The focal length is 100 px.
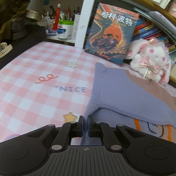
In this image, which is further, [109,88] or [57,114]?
[109,88]

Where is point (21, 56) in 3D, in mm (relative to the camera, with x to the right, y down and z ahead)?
(-241, -120, 299)

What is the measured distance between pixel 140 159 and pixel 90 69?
0.294 m

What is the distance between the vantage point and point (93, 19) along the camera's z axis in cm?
35.0

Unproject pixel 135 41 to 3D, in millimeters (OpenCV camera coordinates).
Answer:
(196, -197, 361)

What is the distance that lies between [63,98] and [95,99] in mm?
67

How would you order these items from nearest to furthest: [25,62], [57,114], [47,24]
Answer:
[57,114], [25,62], [47,24]

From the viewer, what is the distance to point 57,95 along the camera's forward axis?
0.213 m

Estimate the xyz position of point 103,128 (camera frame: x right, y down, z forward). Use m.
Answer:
(0.014, 0.037, 0.088)

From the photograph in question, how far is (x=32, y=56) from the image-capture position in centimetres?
30.6

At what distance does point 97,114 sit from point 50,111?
91 mm

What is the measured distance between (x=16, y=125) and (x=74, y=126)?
0.125m

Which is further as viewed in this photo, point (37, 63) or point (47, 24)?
point (47, 24)

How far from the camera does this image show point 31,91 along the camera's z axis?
20.3 centimetres

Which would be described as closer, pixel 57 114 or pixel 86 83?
pixel 57 114

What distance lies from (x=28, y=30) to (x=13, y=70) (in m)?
0.245

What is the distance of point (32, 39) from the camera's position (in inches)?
13.74

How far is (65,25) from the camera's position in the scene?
0.418 meters

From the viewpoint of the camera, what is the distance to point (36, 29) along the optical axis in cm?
37.1

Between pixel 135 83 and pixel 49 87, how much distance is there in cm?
25.1

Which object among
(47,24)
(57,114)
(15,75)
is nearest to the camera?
(57,114)

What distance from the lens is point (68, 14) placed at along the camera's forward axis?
1.587 ft

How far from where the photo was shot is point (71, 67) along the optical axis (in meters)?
0.304
